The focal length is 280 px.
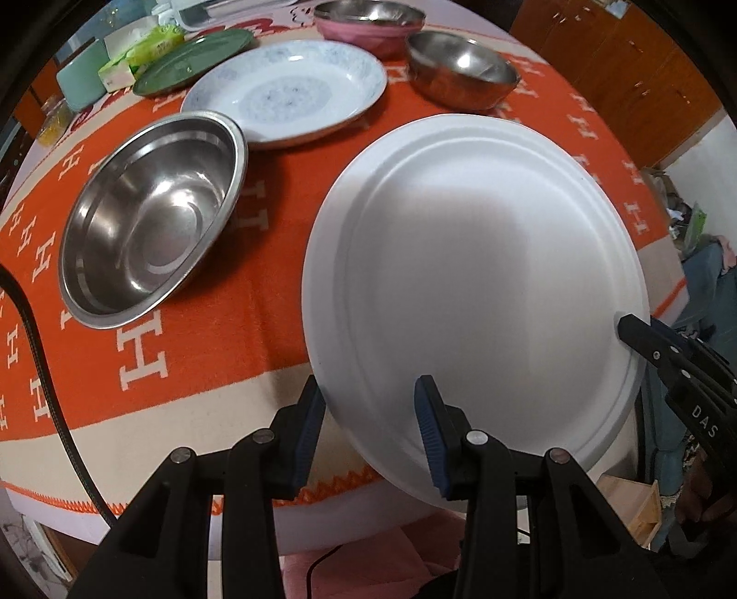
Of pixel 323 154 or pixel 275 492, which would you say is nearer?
pixel 275 492

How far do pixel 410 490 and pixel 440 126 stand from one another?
7.40 inches

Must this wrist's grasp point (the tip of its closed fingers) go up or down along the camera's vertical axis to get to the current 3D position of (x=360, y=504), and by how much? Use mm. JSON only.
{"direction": "down", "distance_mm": 80}

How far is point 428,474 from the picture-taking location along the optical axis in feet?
0.35

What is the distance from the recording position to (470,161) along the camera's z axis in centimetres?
14.2

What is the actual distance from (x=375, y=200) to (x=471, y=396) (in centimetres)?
10.8

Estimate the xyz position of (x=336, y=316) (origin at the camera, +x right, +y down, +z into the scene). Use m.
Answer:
(-0.012, 0.002, 0.117)

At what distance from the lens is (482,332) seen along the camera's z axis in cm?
13.8

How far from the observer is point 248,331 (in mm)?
158

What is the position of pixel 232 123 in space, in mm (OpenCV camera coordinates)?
(-82, -115, 131)

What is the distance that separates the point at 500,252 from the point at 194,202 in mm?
210

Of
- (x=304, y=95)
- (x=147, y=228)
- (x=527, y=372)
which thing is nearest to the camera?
(x=527, y=372)

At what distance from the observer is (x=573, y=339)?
0.450ft

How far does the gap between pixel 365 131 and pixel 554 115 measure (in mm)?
276

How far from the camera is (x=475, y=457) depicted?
0.07 m

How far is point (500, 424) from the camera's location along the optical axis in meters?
0.13

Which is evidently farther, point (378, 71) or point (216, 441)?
point (378, 71)

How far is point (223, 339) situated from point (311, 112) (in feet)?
0.63

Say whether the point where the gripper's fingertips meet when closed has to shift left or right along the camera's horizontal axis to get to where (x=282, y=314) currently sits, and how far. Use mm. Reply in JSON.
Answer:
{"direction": "left", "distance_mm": 49}

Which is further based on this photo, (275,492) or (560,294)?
(560,294)

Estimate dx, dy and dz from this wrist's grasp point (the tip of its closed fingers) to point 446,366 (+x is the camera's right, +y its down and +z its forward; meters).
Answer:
(0.039, -0.008, 0.002)

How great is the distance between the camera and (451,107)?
0.21 meters

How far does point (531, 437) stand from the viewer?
124 mm

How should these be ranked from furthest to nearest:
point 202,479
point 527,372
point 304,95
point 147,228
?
point 304,95 > point 147,228 > point 527,372 > point 202,479

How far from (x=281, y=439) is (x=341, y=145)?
0.669ft

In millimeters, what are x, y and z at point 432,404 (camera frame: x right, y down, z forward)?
(23, 32, 95)

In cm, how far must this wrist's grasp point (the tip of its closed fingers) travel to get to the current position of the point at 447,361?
4.1
